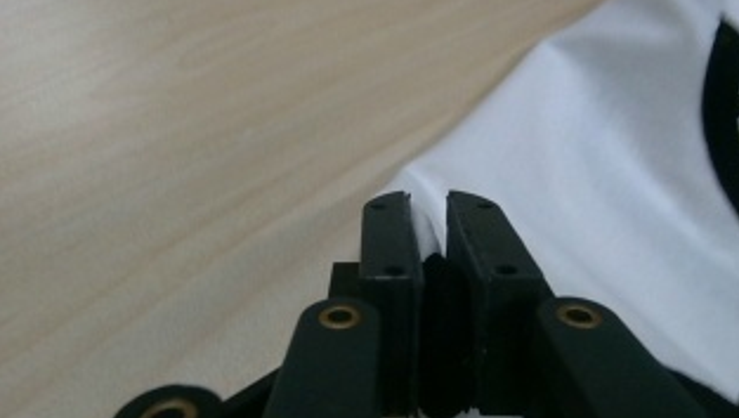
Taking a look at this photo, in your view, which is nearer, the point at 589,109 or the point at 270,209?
the point at 270,209

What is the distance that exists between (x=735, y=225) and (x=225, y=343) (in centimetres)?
14.0

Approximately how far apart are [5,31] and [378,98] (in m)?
0.121

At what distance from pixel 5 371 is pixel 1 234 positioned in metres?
0.035

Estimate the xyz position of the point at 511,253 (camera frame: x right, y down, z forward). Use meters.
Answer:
(0.023, 0.007, 0.081)

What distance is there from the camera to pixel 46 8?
0.173 metres

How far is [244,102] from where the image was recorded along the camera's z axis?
0.157 metres

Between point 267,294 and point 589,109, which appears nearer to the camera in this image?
point 267,294

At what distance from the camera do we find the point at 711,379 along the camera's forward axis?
108mm

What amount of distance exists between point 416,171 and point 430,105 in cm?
3.4

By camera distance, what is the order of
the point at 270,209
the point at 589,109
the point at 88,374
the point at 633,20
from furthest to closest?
the point at 633,20 → the point at 589,109 → the point at 270,209 → the point at 88,374

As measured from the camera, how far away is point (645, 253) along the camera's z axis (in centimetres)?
13.4

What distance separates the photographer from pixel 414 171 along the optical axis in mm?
139

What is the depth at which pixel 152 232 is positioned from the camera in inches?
5.17

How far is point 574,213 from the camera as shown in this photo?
139 mm

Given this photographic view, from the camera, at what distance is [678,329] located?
12.3 centimetres

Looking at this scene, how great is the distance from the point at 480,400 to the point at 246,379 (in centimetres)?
5.7

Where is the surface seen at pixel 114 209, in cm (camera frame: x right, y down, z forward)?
(-6.6, 0.0, 13.4)

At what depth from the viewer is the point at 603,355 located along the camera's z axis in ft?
0.200

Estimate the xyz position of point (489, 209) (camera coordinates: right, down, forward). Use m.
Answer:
(0.023, 0.000, 0.098)

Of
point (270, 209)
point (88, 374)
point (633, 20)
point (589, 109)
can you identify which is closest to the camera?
point (88, 374)

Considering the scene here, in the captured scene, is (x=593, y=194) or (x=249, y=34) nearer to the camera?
(x=593, y=194)

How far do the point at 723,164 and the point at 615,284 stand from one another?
2.38 inches
